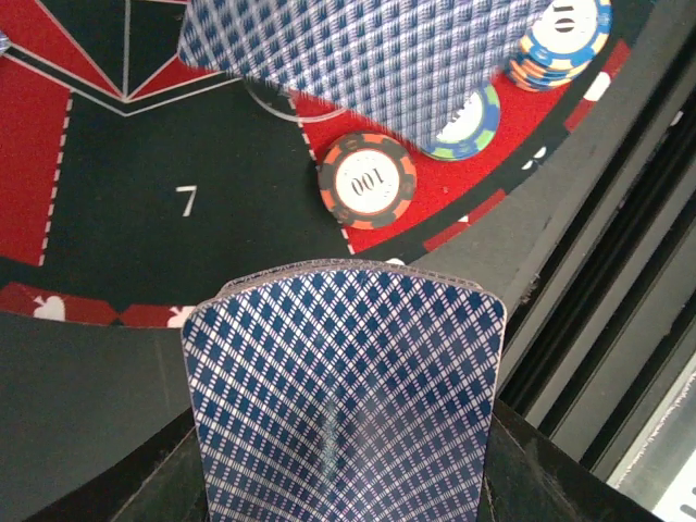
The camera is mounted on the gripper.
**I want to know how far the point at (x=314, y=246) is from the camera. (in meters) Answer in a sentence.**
Relative to the camera, the point at (x=314, y=246) sits at a depth of 0.195 m.

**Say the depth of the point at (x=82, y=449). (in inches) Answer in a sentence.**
The distance from the camera to the point at (x=82, y=449) is 7.9 in.

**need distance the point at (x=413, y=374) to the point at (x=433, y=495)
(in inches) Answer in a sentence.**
Measured point to point, the point at (x=413, y=374) and the point at (x=433, y=495) are 1.0 in apart.

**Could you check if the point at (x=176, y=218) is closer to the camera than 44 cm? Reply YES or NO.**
YES

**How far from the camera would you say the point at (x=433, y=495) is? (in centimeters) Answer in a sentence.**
The depth of the point at (x=433, y=495) is 8.2 cm.

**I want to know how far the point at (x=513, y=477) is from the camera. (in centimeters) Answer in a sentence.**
The point at (x=513, y=477) appears at a camera distance of 6.4 cm.

